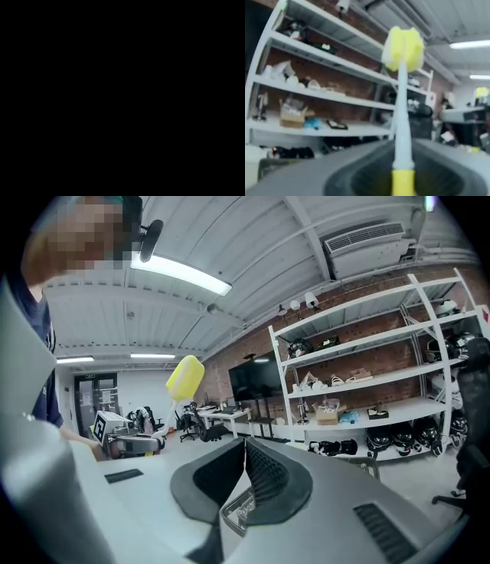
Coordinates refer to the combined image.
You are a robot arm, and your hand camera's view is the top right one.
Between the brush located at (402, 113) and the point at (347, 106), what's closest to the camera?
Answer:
The brush located at (402, 113).
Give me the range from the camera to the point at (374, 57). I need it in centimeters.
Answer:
About 238.5 cm.
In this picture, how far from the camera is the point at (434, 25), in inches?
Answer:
About 86.9 in.
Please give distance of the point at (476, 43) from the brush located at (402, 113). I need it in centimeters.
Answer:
About 283.1 cm.
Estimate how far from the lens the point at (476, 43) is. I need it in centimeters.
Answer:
About 178.7 cm.
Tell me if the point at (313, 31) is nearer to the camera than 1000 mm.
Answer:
No.
